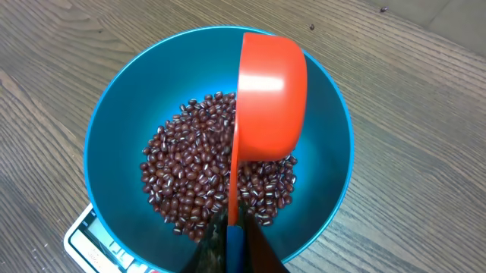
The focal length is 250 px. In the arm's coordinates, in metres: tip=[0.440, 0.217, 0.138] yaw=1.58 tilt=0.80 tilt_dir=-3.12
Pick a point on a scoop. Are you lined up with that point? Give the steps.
Scoop: pixel (272, 76)
Spot straight below the gripper: (242, 228)
Gap right in the image ≈ 0.013 m
Gap up in the image ≈ 0.056 m
Image right, in the arm's axes = (cos(yaw), sin(yaw)) = (cos(1.58), sin(1.58)) = (-0.009, 1.000)
Image up, in the arm's axes = (-sin(yaw), cos(yaw)) = (-1.000, -0.009)
Move = gap right × image right + gap up × image up = 0.013 × (-0.009, 1.000) + 0.056 × (-1.000, -0.009) = (-0.056, 0.012) m
Goal = tip + move = (0.440, 0.217) + (-0.056, 0.012) = (0.384, 0.229) m
Length of the move = √((-0.056)² + 0.012²) = 0.057 m
Lined up (within 0.02 m)? 0.057 ≥ 0.02, so no
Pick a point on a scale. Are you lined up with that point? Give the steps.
Scale: pixel (92, 247)
Spot straight below the gripper: (242, 228)
Gap right in the image ≈ -0.129 m
Gap up in the image ≈ -0.017 m
Image right, in the arm's axes = (cos(yaw), sin(yaw)) = (cos(1.58), sin(1.58)) = (-0.009, 1.000)
Image up, in the arm's axes = (-sin(yaw), cos(yaw)) = (-1.000, -0.009)
Move = gap right × image right + gap up × image up = -0.129 × (-0.009, 1.000) + (-0.017) × (-1.000, -0.009) = (0.018, -0.129) m
Goal = tip + move = (0.440, 0.217) + (0.018, -0.129) = (0.458, 0.088) m
Length of the move = √(0.018² + (-0.129)²) = 0.130 m
Lined up (within 0.02 m)? 0.130 ≥ 0.02, so no
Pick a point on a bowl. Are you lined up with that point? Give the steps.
Bowl: pixel (184, 69)
Spot straight below the gripper: (242, 228)
Gap right in the image ≈ -0.048 m
Gap up in the image ≈ 0.122 m
Image right, in the arm's axes = (cos(yaw), sin(yaw)) = (cos(1.58), sin(1.58)) = (-0.009, 1.000)
Image up, in the arm's axes = (-sin(yaw), cos(yaw)) = (-1.000, -0.009)
Move = gap right × image right + gap up × image up = -0.048 × (-0.009, 1.000) + 0.122 × (-1.000, -0.009) = (-0.122, -0.049) m
Goal = tip + move = (0.440, 0.217) + (-0.122, -0.049) = (0.318, 0.168) m
Length of the move = √((-0.122)² + (-0.049)²) = 0.131 m
Lined up (within 0.02 m)? 0.131 ≥ 0.02, so no
